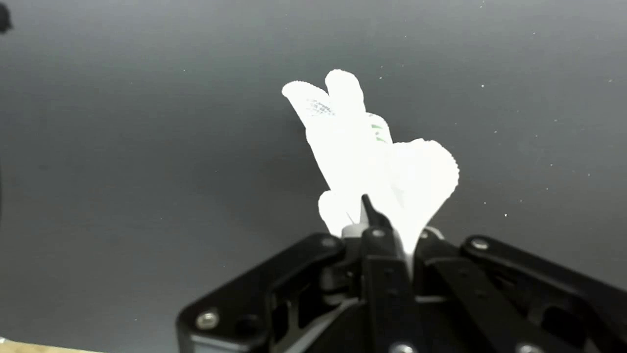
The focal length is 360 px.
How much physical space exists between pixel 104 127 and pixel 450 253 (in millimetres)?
481

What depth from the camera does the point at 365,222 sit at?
0.488 ft

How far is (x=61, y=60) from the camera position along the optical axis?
441 millimetres

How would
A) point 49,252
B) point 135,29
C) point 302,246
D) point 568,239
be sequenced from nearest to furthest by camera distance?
point 302,246
point 135,29
point 568,239
point 49,252

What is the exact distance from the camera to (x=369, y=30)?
41.4 cm

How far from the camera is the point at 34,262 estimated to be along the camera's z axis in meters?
0.539

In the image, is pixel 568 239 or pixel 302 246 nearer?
pixel 302 246

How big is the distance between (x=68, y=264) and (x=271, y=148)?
14.27 inches

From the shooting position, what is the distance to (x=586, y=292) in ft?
0.321

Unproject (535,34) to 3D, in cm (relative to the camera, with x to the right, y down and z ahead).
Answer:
(24.9, -16.3, 40.8)

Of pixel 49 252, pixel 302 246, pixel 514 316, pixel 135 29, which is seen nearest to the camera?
pixel 514 316

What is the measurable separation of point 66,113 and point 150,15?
171mm

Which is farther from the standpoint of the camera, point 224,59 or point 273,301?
point 224,59

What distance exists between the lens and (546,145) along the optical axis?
447 millimetres

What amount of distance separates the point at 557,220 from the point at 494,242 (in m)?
0.441

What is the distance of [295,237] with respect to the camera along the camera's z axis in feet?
1.648

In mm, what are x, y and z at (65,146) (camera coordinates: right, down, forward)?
(-332, -42, 478)

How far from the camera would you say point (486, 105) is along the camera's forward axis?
0.435m

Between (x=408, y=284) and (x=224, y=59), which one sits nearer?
(x=408, y=284)

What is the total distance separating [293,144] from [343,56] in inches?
4.85

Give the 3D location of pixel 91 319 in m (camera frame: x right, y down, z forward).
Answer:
(-0.354, 0.224, 0.569)

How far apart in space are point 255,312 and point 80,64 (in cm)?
47.9

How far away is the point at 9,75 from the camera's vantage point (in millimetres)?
450
